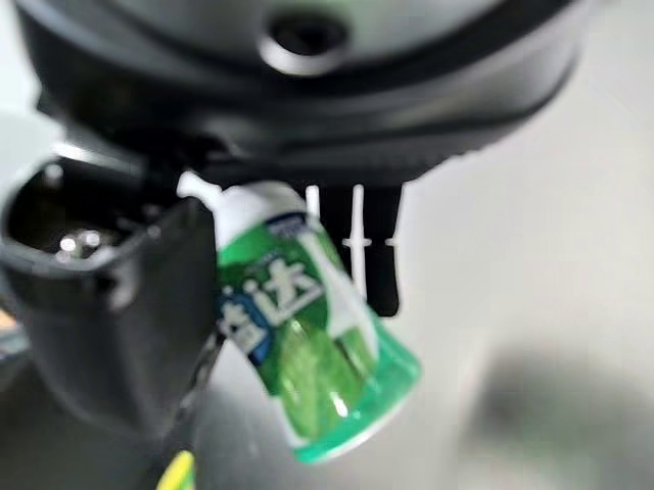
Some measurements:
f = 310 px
Prompt: Which is more close to camera, the spot at pixel (112, 272) or the spot at pixel (262, 310)?
Response: The spot at pixel (112, 272).

Prompt: For this image, determine the depth of the spot at pixel (649, 309). Roughly is fine.
Response: About 8 inches.

Prompt: Tell me the distance from the viewpoint to the spot at pixel (572, 305). Roughly is fine.
Response: About 8 inches.

Prompt: Estimate the camera's range to the spot at pixel (296, 363). Roughly is fine.
Response: About 3 inches.

Prompt: Could you estimate how far the spot at pixel (370, 186) is from the camera? Roughly is fine.
Response: About 4 inches.

Prompt: Estimate the camera's range to the spot at pixel (251, 363). Roughly is fine.
Response: About 3 inches.

Prompt: how far is it the spot at pixel (572, 305) to the spot at pixel (296, 363)
Roughly is fine.
Response: About 9 inches.

